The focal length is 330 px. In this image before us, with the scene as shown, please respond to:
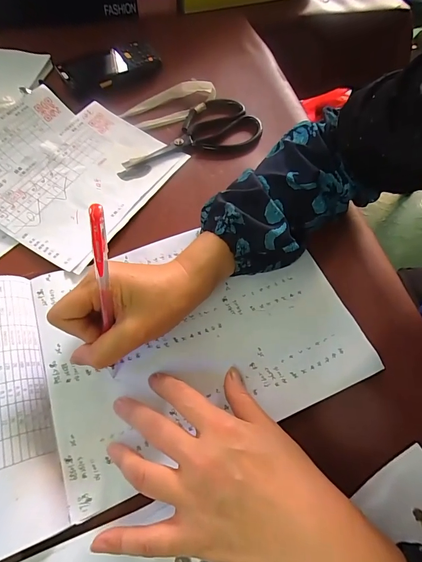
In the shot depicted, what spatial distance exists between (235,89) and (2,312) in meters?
0.425

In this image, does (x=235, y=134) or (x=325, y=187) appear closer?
(x=325, y=187)

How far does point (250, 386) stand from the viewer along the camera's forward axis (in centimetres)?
31.1

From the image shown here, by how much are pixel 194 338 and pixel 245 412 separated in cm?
8.5

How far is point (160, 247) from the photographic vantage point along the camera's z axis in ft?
1.183

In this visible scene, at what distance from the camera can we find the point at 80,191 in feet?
1.282

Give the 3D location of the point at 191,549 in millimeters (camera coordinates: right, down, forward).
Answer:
(-11, 160, 213)

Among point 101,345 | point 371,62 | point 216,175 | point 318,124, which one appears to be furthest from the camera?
point 371,62

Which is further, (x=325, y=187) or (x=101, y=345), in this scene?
(x=325, y=187)

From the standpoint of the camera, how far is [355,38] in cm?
77.1

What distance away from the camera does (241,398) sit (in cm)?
28.3

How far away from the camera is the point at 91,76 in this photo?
0.449m

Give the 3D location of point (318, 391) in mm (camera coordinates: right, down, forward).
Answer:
(97, 98, 308)

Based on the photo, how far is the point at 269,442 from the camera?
235 mm

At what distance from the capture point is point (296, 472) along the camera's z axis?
222 millimetres

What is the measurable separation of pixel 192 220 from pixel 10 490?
0.280 metres

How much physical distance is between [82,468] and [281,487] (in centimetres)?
15.9

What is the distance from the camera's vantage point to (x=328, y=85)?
34.99 inches

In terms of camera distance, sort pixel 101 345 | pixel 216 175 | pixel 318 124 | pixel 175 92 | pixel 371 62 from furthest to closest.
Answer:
pixel 371 62 → pixel 175 92 → pixel 216 175 → pixel 318 124 → pixel 101 345

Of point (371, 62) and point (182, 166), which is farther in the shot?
point (371, 62)

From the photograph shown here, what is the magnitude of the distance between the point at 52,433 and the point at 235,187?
0.903 ft

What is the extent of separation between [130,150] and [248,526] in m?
0.402

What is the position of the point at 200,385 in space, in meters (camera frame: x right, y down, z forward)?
(-0.010, 0.094, 0.310)
